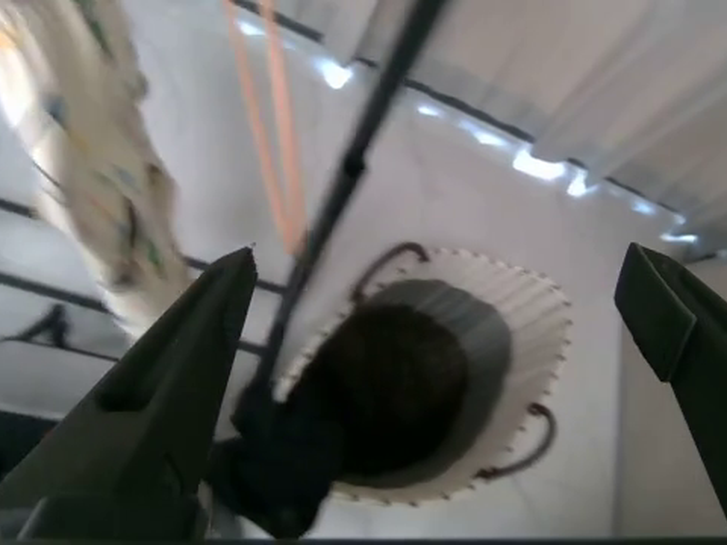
the spot at pixel [208, 109] z distance from camera: 48.1in
the spot at pixel [188, 28] depth from viewpoint: 49.9in
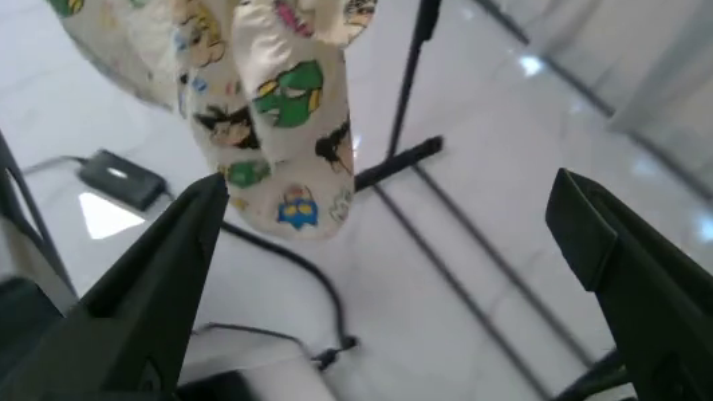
the spot at pixel [248, 248] z distance from camera: 42.9in
the spot at pixel [146, 209] depth from viewpoint: 43.7in
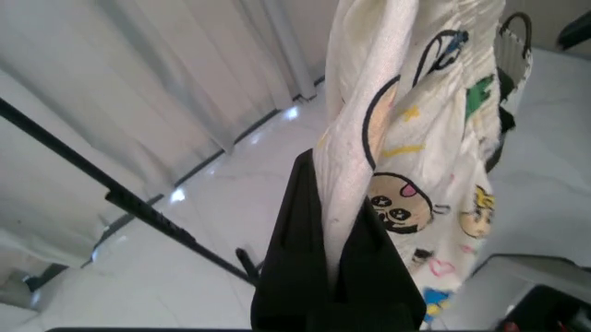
the spot at pixel [290, 98] z distance from camera: 65.1in
the spot at pixel [78, 207] depth from viewpoint: 57.2in
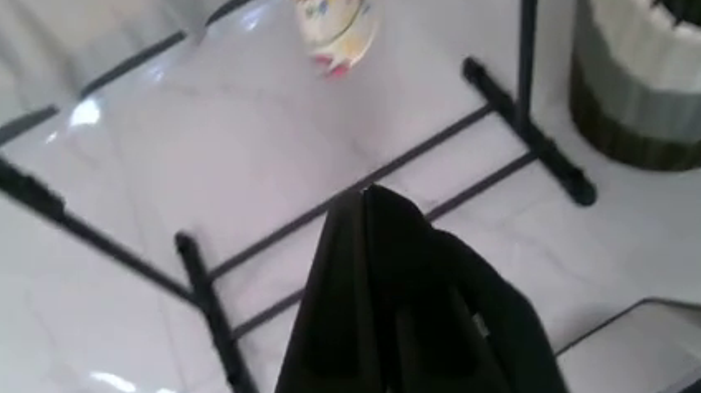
the spot at pixel [75, 58] z distance from camera: 55.4in
the spot at pixel [164, 359] depth from viewpoint: 40.5in
